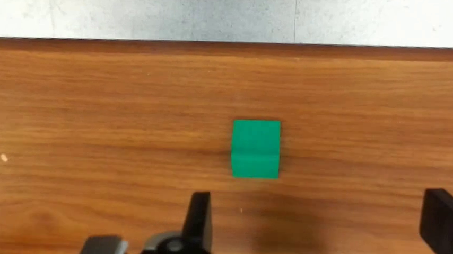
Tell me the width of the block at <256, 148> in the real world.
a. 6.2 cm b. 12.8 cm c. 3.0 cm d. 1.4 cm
c.

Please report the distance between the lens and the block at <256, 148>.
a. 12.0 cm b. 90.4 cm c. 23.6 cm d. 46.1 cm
c.

